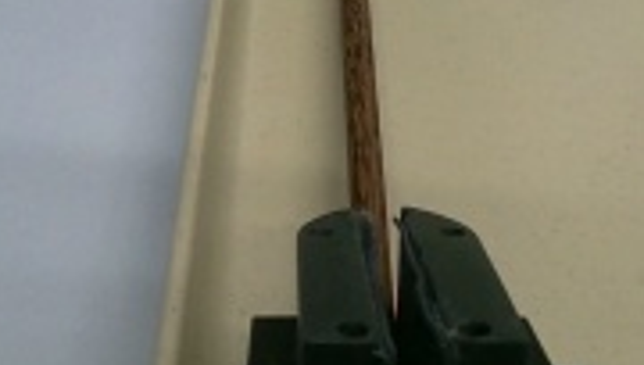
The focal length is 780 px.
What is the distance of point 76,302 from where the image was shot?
117 mm

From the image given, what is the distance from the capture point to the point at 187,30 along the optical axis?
0.166m

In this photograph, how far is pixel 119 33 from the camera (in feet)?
0.528

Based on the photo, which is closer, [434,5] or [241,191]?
[241,191]

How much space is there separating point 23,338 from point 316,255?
49 mm

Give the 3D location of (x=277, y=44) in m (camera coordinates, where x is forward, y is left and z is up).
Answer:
(0.166, 0.010, 0.029)

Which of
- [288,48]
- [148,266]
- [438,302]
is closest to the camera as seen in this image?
[438,302]

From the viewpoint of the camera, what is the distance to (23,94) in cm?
14.4

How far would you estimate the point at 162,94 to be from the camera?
151 mm

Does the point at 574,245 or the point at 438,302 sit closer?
the point at 438,302

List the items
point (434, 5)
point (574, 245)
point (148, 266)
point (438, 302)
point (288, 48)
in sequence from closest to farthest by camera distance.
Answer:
1. point (438, 302)
2. point (148, 266)
3. point (574, 245)
4. point (288, 48)
5. point (434, 5)

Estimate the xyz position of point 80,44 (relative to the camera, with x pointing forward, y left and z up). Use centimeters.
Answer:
(15.6, 4.9, 2.7)

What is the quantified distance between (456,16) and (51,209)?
4.12 inches

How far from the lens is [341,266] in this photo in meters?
0.090

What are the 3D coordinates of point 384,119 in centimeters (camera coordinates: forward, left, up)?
(15.7, -1.2, 1.2)

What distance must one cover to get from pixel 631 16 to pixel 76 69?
0.444 ft

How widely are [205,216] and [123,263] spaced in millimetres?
15

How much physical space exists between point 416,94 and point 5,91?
0.266 ft

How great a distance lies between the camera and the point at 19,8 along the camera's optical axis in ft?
0.525

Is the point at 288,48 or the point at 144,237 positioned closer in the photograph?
the point at 144,237

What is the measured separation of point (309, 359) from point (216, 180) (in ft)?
0.211

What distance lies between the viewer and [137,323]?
0.382 ft

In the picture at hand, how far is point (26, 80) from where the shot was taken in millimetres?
147
